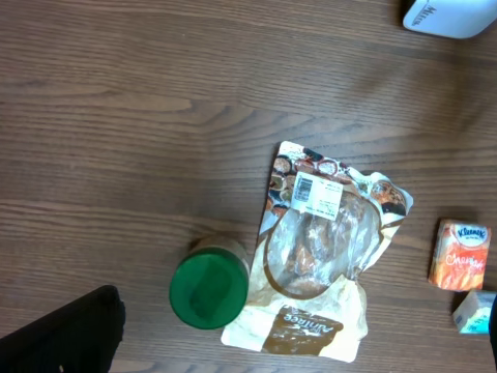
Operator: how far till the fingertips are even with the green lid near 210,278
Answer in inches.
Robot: 5.8 inches.
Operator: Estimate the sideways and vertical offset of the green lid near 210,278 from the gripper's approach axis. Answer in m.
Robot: Left by 0.065 metres, down by 0.119 metres.
